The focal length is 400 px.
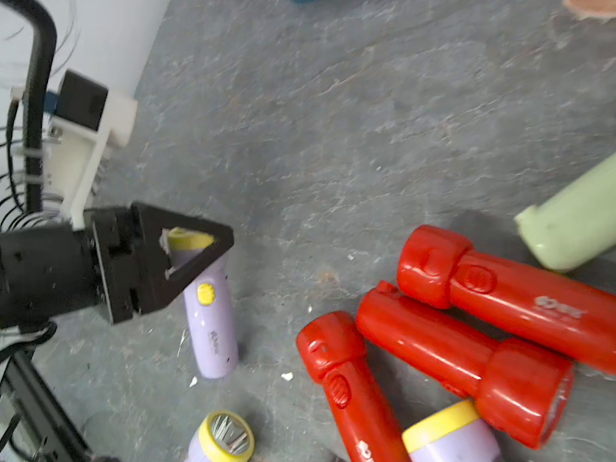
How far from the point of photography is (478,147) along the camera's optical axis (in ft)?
0.93

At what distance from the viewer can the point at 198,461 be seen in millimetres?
302

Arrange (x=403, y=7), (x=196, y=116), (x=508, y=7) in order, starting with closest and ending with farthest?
(x=508, y=7) < (x=403, y=7) < (x=196, y=116)

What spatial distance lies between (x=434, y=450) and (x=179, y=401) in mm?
274

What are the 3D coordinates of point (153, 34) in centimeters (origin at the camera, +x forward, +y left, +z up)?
(72.4, 27.3, 32.2)

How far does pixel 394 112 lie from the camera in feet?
1.10

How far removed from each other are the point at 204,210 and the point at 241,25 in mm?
232

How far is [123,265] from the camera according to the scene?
9.63 inches

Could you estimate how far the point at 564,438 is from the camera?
8.22 inches

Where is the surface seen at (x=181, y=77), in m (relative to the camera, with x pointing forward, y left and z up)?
(0.574, 0.178, 0.200)

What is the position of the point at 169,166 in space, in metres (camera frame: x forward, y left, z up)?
(0.527, 0.181, 0.077)

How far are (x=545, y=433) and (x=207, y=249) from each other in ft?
0.76

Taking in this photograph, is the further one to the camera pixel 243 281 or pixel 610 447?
pixel 243 281

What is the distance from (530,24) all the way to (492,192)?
118 mm

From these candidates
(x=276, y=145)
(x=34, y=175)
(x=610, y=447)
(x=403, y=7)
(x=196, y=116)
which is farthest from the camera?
(x=196, y=116)

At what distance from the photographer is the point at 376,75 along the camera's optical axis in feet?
1.18

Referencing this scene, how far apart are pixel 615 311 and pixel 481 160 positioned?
127 mm

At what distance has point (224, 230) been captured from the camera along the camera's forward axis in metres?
0.31

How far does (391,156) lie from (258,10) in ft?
0.96

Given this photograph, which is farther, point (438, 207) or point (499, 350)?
point (438, 207)

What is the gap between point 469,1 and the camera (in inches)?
12.76

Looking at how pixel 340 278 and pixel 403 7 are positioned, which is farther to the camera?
pixel 403 7

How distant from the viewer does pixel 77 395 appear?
19.88 inches
